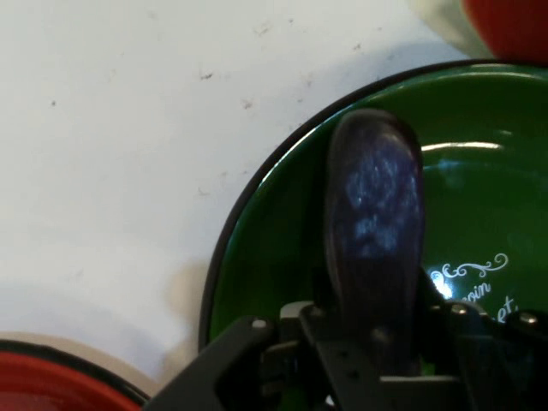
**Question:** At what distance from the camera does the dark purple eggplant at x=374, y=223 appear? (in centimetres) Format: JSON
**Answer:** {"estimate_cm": 16.4}

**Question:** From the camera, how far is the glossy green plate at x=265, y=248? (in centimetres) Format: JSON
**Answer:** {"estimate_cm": 21.8}

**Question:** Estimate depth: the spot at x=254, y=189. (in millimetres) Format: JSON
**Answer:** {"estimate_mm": 211}

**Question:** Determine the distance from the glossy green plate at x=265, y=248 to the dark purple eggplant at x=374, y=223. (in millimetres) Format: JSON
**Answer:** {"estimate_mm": 66}

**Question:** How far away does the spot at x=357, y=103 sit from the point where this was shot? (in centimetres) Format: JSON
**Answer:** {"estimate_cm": 20.8}

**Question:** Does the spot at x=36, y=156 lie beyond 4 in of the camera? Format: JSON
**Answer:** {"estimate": true}

